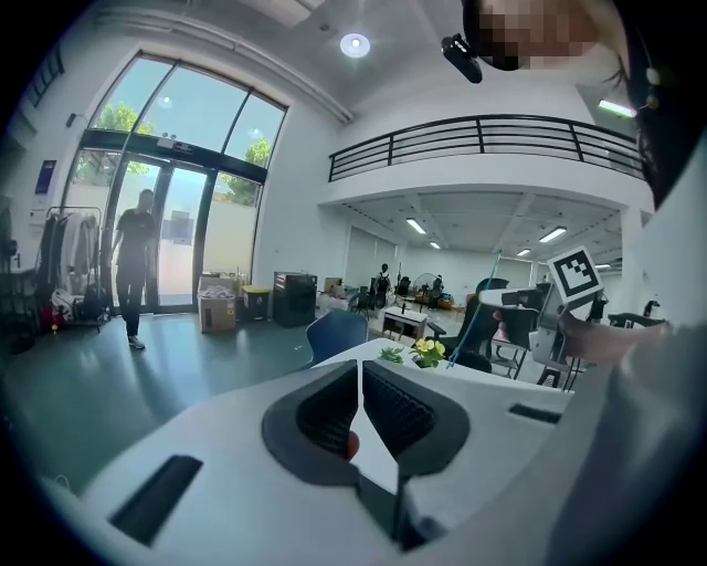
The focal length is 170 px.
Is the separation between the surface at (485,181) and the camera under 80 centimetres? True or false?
false
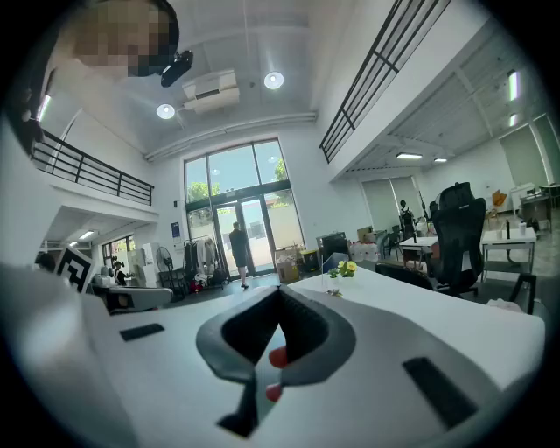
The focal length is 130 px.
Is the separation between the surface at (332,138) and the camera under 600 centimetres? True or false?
true
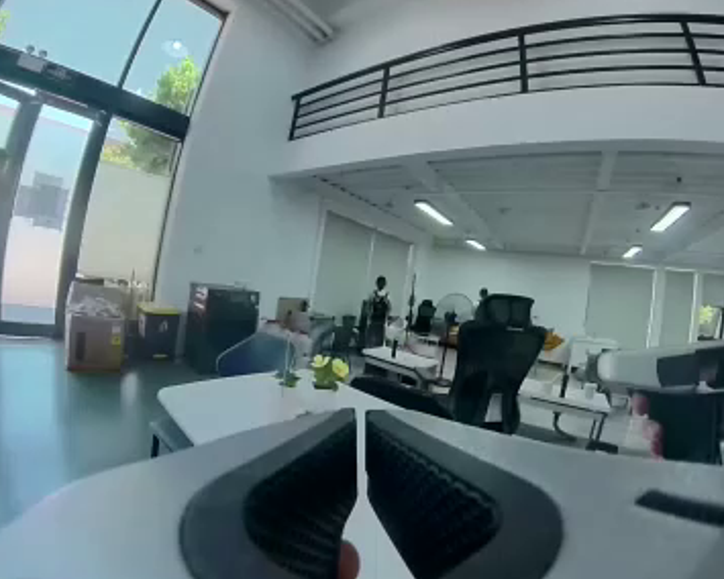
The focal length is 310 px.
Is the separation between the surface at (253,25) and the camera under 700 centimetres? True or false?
true
